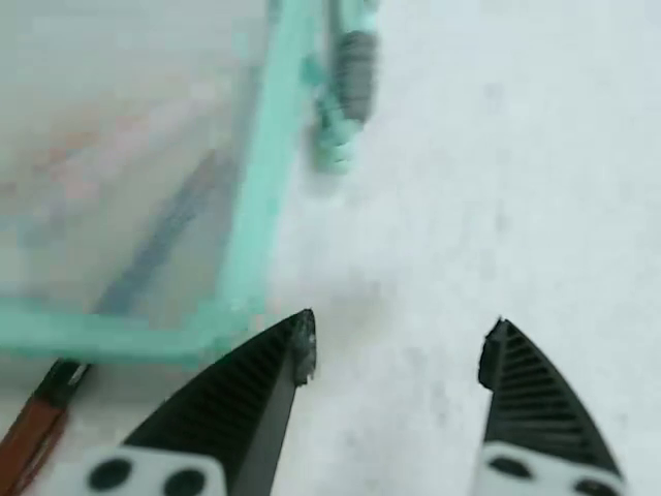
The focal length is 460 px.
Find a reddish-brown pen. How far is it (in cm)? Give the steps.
Position in the image: (31, 439)
Edges: (19, 413), (58, 438)
Size in the image = sqrt((58 - 19)^2 + (438 - 413)^2) = 46 px
Physical size: about 1.6 cm
Depth = focal length * physical size / size in the image = 460 * 1.6 / 46 = 16.0 cm
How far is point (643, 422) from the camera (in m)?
0.17
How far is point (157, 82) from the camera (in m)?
0.19
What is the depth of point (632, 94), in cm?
18.9
